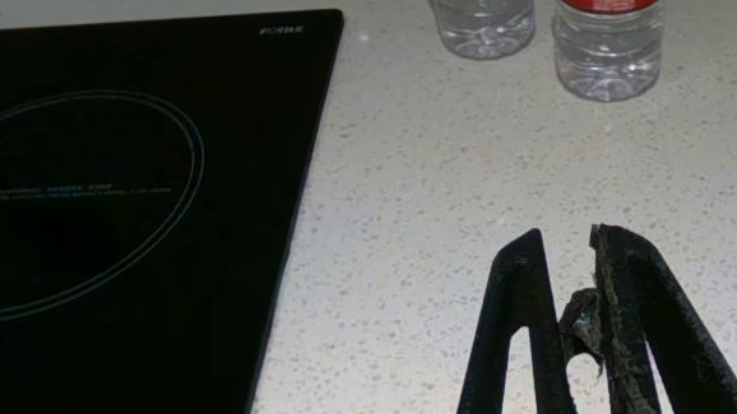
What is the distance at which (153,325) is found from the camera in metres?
0.43

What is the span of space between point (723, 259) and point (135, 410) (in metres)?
0.29

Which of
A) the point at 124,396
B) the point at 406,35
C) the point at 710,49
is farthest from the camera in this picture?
the point at 406,35

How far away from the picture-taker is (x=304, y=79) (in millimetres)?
560

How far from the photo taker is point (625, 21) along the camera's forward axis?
0.45m

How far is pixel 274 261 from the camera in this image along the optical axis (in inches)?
17.62

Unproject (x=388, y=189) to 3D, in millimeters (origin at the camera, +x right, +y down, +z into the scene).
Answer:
(13, -9, 473)

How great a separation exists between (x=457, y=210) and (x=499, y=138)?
0.208ft

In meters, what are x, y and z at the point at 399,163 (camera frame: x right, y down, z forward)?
(0.020, -0.024, 0.487)

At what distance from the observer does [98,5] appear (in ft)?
2.20

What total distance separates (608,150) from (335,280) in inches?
6.71

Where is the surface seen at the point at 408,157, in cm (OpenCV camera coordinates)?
(2.5, -2.8, 48.9)

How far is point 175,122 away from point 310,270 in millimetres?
162

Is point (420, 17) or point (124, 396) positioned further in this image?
point (420, 17)

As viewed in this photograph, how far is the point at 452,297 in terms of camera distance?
0.41m

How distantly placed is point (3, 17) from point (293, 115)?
10.94 inches

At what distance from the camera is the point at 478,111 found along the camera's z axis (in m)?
0.51

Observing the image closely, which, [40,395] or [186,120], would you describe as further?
[186,120]

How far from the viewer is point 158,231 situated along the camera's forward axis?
48.0cm

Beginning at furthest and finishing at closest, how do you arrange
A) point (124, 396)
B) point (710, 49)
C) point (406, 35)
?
point (406, 35) → point (710, 49) → point (124, 396)

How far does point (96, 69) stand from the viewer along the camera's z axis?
606 mm

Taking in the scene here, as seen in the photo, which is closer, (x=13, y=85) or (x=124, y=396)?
(x=124, y=396)

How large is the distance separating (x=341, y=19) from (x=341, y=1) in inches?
1.06
